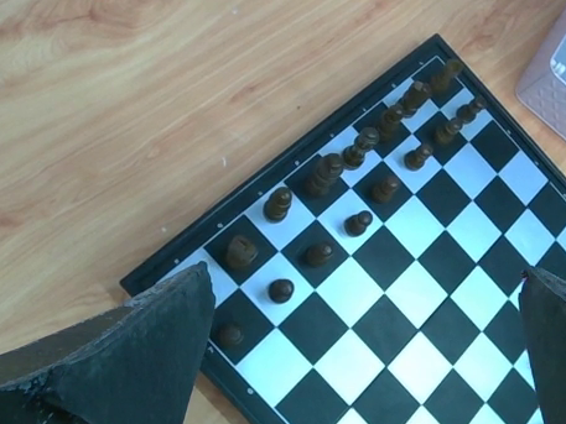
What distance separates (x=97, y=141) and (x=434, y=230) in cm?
24.5

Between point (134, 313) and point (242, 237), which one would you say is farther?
point (242, 237)

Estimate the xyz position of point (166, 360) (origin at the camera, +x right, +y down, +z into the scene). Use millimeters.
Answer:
(-24, 32, 120)

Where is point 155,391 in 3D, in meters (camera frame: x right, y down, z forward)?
(-0.025, 0.037, 0.114)

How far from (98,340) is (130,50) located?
1.145ft

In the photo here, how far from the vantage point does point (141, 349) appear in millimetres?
108

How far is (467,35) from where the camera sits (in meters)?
0.473

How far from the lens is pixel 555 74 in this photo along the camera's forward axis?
41.8 centimetres

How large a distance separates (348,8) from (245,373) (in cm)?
30.9

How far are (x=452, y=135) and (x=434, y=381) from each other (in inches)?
7.22

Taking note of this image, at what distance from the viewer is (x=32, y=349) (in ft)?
0.316

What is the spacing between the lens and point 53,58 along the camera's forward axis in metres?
0.396

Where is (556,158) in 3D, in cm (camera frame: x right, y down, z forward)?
(25.0, -4.9, 45.7)

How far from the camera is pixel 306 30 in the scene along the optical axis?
44.1 centimetres

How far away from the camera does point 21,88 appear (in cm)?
38.6

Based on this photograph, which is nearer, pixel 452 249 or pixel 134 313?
pixel 134 313

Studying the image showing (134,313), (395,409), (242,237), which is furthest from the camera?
(395,409)

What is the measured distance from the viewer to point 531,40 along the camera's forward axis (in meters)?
0.488

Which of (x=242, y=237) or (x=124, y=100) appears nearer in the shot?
(x=242, y=237)

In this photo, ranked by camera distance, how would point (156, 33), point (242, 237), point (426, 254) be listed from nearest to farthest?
1. point (242, 237)
2. point (426, 254)
3. point (156, 33)

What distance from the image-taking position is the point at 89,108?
0.391m

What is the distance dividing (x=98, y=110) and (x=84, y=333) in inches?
12.45

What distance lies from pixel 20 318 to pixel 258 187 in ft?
0.537
